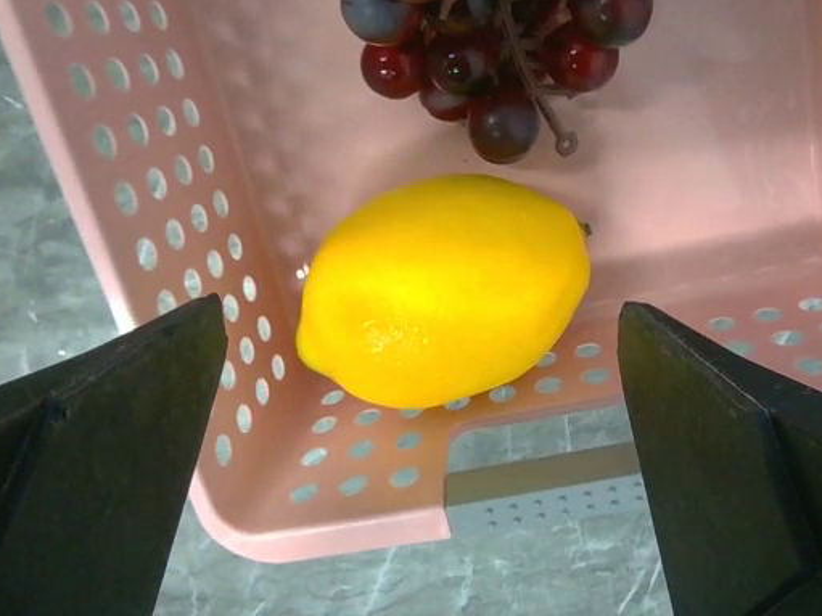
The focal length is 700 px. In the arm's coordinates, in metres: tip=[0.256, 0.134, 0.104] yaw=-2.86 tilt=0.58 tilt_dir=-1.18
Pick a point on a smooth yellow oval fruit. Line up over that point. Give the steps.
Smooth yellow oval fruit: pixel (447, 277)
Spot straight below the gripper: (438, 254)
Gap right in the picture ≈ 0.002 m
Gap up in the picture ≈ -0.006 m
Picture right, in the arm's axes = (cos(yaw), sin(yaw)) = (cos(-2.86), sin(-2.86)) = (-0.961, -0.278)
Picture up, in the arm's axes = (-sin(yaw), cos(yaw)) = (0.278, -0.961)
Move = gap right * picture right + gap up * picture up = 0.002 * (-0.961, -0.278) + (-0.006) * (0.278, -0.961) = (-0.004, 0.005) m
Target = tip + move = (0.256, 0.134) + (-0.004, 0.005) = (0.252, 0.139) m
Distance to move = sqrt((-0.004)^2 + 0.005^2) = 0.006 m
Lined up before the move (within 0.02 m)? 0.006 < 0.02, so yes
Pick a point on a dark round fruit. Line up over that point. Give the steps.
Dark round fruit: pixel (608, 8)
Spot straight below the gripper: (438, 254)
Gap right in the picture ≈ 0.042 m
Gap up in the picture ≈ 0.063 m
Picture right, in the arm's axes = (cos(yaw), sin(yaw)) = (cos(-2.86), sin(-2.86)) = (-0.961, -0.278)
Picture up, in the arm's axes = (-sin(yaw), cos(yaw)) = (0.278, -0.961)
Move = gap right * picture right + gap up * picture up = 0.042 * (-0.961, -0.278) + 0.063 * (0.278, -0.961) = (-0.023, -0.072) m
Target = tip + move = (0.256, 0.134) + (-0.023, -0.072) = (0.233, 0.062) m
Distance to move = sqrt((-0.023)^2 + (-0.072)^2) = 0.076 m
Lined up before the move (within 0.02 m)? 0.076 >= 0.02, so no
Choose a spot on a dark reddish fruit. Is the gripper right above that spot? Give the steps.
Dark reddish fruit: pixel (391, 65)
Spot straight below the gripper: (438, 254)
Gap right in the picture ≈ -0.016 m
Gap up in the picture ≈ 0.047 m
Picture right, in the arm's axes = (cos(yaw), sin(yaw)) = (cos(-2.86), sin(-2.86)) = (-0.961, -0.278)
Picture up, in the arm's axes = (-sin(yaw), cos(yaw)) = (0.278, -0.961)
Move = gap right * picture right + gap up * picture up = -0.016 * (-0.961, -0.278) + 0.047 * (0.278, -0.961) = (0.028, -0.041) m
Target = tip + move = (0.256, 0.134) + (0.028, -0.041) = (0.284, 0.093) m
Distance to move = sqrt(0.028^2 + (-0.041)^2) = 0.050 m
Lined up (within 0.02 m)? 0.050 >= 0.02, so no
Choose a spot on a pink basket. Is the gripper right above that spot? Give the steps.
Pink basket: pixel (798, 172)
Spot straight below the gripper: (438, 254)
Gap right in the picture ≈ 0.114 m
Gap up in the picture ≈ 0.011 m
Picture right, in the arm's axes = (cos(yaw), sin(yaw)) = (cos(-2.86), sin(-2.86)) = (-0.961, -0.278)
Picture up, in the arm's axes = (-sin(yaw), cos(yaw)) = (0.278, -0.961)
Move = gap right * picture right + gap up * picture up = 0.114 * (-0.961, -0.278) + 0.011 * (0.278, -0.961) = (-0.106, -0.042) m
Target = tip + move = (0.256, 0.134) + (-0.106, -0.042) = (0.150, 0.092) m
Distance to move = sqrt((-0.106)^2 + (-0.042)^2) = 0.114 m
Lined up (within 0.02 m)? 0.114 >= 0.02, so no
